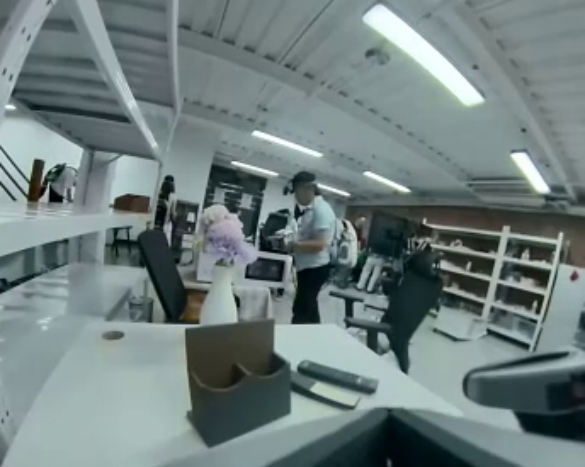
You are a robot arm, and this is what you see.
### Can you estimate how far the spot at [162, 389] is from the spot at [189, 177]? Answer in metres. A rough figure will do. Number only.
5.4

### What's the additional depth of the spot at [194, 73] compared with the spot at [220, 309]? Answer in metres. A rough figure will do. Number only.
2.8

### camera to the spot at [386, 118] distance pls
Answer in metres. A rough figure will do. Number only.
3.4

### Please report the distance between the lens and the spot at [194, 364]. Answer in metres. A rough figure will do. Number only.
0.4

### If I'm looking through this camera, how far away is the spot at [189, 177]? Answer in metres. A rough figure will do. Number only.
5.4

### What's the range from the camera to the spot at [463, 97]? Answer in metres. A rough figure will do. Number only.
1.8

